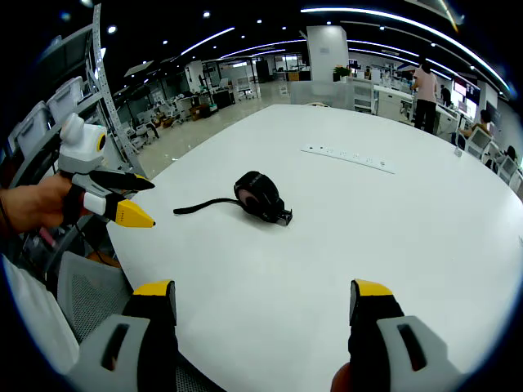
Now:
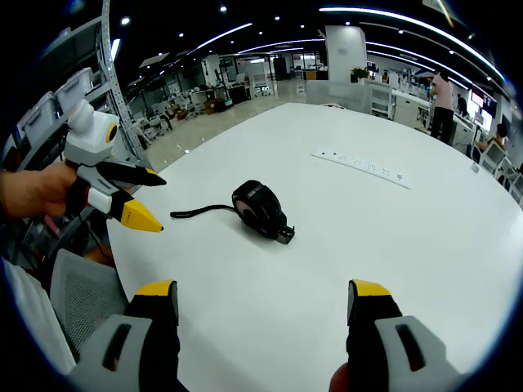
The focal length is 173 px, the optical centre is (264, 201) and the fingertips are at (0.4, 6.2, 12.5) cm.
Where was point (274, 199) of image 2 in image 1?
[273, 186]
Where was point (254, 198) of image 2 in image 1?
[256, 185]
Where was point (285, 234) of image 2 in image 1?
[284, 217]
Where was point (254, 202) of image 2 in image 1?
[256, 188]
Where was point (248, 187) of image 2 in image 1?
[249, 177]
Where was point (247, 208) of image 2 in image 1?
[249, 195]
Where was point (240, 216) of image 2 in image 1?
[242, 206]
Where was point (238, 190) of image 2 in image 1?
[240, 180]
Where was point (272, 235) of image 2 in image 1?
[272, 219]
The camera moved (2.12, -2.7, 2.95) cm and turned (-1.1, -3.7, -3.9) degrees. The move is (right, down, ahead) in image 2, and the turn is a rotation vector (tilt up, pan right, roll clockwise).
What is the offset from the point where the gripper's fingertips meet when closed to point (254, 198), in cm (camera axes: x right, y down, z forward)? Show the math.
Same point in image 1: (256, 185)
Lens distortion: small
With the camera's turn undone = (256, 185) rotated by (1.1, 3.7, 3.9) degrees = (268, 182)
Disparity in y = 182 - 198 = -16 px
Pixels from centre = 182 - 201 = -19 px
Depth = (focal length · move down - pixels from centre · move ahead) / disparity = (173 · (-2.7) - (-19) · 2.95) / (-16) = (-467.1 - (-56.05)) / (-16) = -411.05 / (-16) = 25.7 cm
Right of the camera = (x - centre x) · depth / focal length = (254 - 264) · 25.7 / 173 = -1.5 cm
Down from the camera = (y - centre y) · depth / focal length = (198 - 201) · 25.7 / 173 = -0.4 cm
From the fingertips = (right, down, depth) - fingertips = (-1.5, -0.4, 25.7) - (0.4, 6.2, 12.5) = (-1.9, -6.6, 13.2) cm
Between the fingers? no
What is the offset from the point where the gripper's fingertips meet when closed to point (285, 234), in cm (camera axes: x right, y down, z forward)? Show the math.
Same point in image 1: (284, 217)
Lens distortion: too large to triangulate
Depth by eye ≈ 27.8 cm
Right of the camera ≈ 3.3 cm
Down from the camera ≈ 5.5 cm
From the fingertips = (right, down, depth) - fingertips = (3.3, 5.5, 27.8) - (0.4, 6.2, 12.5) = (2.9, -0.7, 15.3) cm
Between the fingers? no
